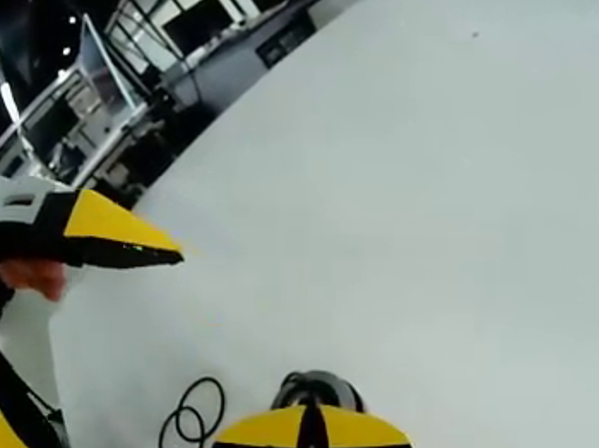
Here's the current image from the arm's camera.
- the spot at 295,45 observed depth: 206.8 centimetres
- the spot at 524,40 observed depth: 28.5 centimetres
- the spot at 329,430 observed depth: 8.4 centimetres
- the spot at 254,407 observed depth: 17.7 centimetres
